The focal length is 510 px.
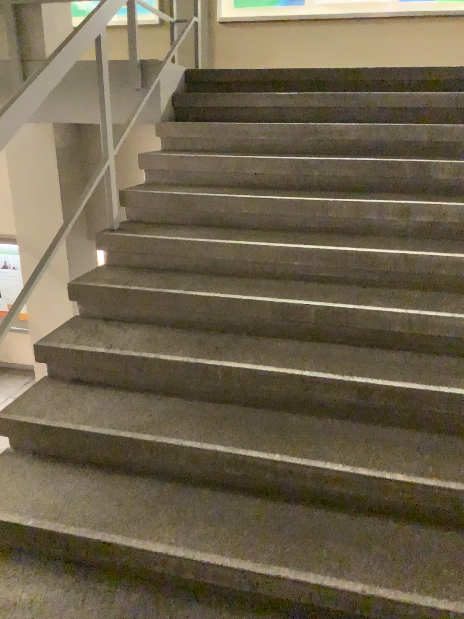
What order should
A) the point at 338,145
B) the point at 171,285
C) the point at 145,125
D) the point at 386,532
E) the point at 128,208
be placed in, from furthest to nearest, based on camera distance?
the point at 145,125
the point at 338,145
the point at 128,208
the point at 171,285
the point at 386,532

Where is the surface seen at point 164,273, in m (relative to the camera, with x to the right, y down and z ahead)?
(-0.31, -0.14, 2.38)

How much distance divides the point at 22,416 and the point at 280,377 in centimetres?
94

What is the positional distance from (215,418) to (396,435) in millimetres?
626

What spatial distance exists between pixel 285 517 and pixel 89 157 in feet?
9.39

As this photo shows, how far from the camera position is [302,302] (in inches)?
81.4

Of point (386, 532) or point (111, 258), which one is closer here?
point (386, 532)

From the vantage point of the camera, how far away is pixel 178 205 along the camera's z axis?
2.61 meters

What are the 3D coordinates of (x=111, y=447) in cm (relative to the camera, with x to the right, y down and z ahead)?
(-42, 50, 177)

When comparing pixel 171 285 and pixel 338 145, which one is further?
pixel 338 145

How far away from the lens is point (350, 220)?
243cm

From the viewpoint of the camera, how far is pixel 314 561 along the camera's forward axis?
143 cm

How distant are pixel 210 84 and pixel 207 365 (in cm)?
220

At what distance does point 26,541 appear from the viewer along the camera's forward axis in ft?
5.29

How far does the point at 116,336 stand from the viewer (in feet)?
6.99

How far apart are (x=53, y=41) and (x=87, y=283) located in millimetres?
1840

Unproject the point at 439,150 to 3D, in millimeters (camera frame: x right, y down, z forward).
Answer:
(1093, -799, 2672)

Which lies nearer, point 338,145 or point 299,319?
point 299,319

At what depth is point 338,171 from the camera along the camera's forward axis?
2.68 m

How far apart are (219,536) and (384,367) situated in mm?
833

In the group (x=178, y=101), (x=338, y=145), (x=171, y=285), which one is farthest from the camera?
(x=178, y=101)

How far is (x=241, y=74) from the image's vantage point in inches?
131

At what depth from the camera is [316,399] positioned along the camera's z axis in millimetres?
1843
